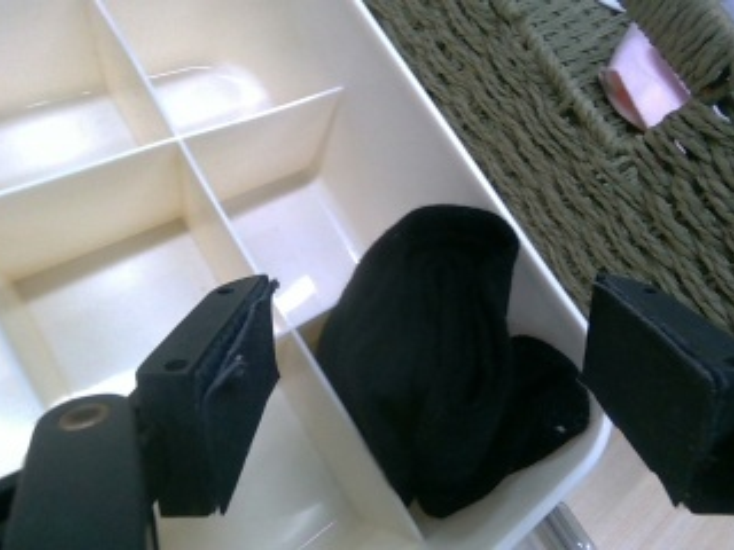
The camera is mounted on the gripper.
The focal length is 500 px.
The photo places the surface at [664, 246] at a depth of 17 centimeters.
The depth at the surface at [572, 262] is 20 centimeters.
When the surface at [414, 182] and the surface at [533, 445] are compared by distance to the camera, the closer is the surface at [533, 445].
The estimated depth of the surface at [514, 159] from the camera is 20 centimeters.
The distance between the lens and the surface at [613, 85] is 27 centimeters.
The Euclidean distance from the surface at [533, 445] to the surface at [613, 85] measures 23 centimeters.
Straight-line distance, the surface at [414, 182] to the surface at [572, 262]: 9 centimeters.
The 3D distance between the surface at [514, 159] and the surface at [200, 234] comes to 13 centimeters.
